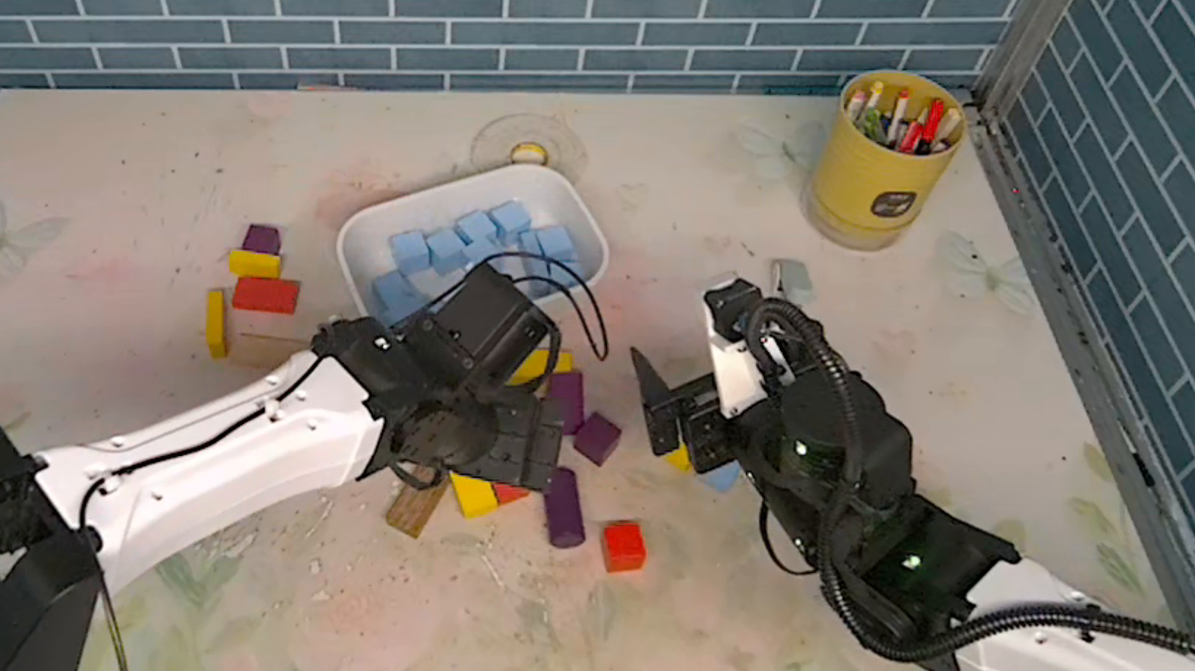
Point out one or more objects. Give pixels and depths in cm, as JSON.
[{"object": "red cube block", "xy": [623, 541], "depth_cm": 88.1}, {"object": "yellow pen cup", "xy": [895, 133], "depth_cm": 106.8}]
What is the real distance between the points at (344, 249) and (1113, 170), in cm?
76.3
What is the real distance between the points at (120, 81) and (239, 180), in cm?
22.3
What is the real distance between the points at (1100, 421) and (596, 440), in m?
0.484
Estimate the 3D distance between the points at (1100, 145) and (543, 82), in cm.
57.8
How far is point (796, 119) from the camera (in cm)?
122.4
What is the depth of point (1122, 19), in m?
1.049
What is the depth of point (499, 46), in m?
1.222
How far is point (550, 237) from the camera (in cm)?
107.5
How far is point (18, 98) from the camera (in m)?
1.241
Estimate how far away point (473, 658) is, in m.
0.844
